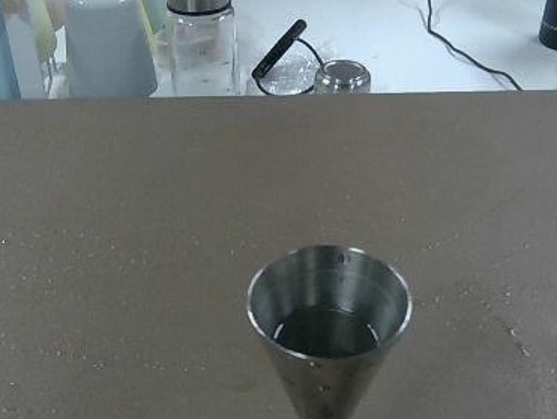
What's the distance from my viewpoint to point (x=81, y=322)?
353mm.
How far away does point (x=243, y=373) sit from the point where this was shot?
326mm.
Which is further into the scene, point (x=407, y=352) or point (x=293, y=277)?
Point (x=407, y=352).
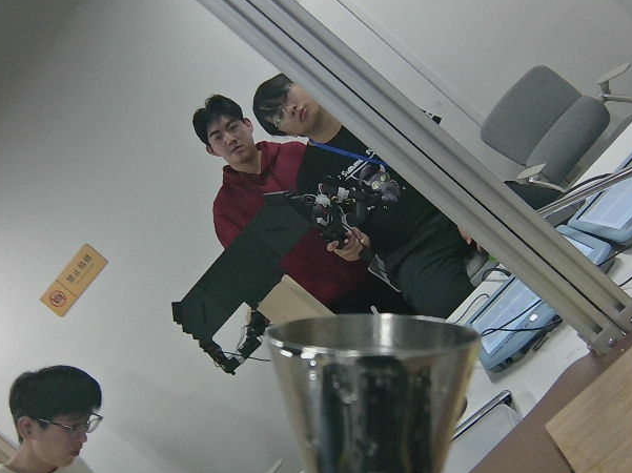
What's the distance from my viewpoint to point (x=613, y=169)?
1040mm.
How far away does point (x=552, y=409) sit from the point where this was shot?
518mm.
Which is further into the scene, point (x=435, y=53) or point (x=359, y=76)?
Point (x=435, y=53).
